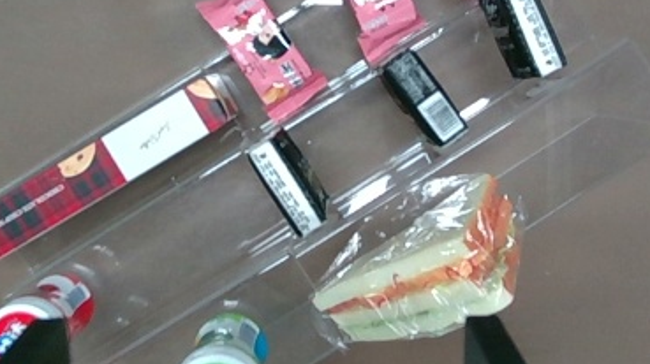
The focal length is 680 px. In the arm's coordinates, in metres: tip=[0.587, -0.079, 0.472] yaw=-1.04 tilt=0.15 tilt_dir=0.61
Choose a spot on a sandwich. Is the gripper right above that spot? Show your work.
Sandwich: at (446, 269)
Spot straight below the gripper: (313, 169)
Error right in the image ~ 0.079 m
Error up in the image ~ -0.049 m
Image right, in the arm's axes = (cos(yaw), sin(yaw)) = (cos(-1.04), sin(-1.04)) = (0.506, -0.862)
Image up, in the arm's axes = (-sin(yaw), cos(yaw)) = (0.862, 0.506)
Move = error right * image right + error up * image up = 0.079 * (0.506, -0.862) + (-0.049) * (0.862, 0.506) = (-0.002, -0.093) m
New position = tip + move = (0.587, -0.079) + (-0.002, -0.093) = (0.585, -0.172) m
Distance to move = sqrt((-0.002)**2 + (-0.093)**2) = 0.093 m
Lined up (within 0.02 m)? 0.093 >= 0.02, so no
